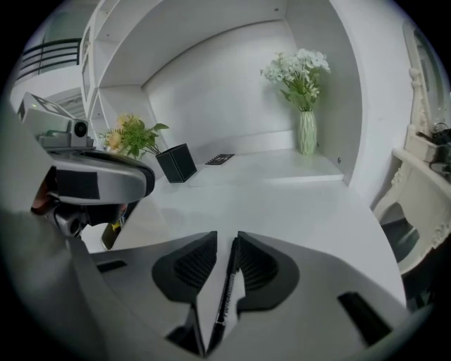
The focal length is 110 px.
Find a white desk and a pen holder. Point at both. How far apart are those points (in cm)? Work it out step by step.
White desk: pixel (295, 204), depth ≈ 16.8 cm
Pen holder: pixel (176, 163), depth ≈ 33.4 cm
Difference in the image plane ≈ 30.8 cm
Depth difference = 33.4 − 16.8 = 16.6 cm
Total distance = √(difference in the image plane² + depth difference²) = √(30.8² + 16.6²) = 35.0 cm
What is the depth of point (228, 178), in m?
0.28
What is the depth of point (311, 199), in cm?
16.5
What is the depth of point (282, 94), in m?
0.28
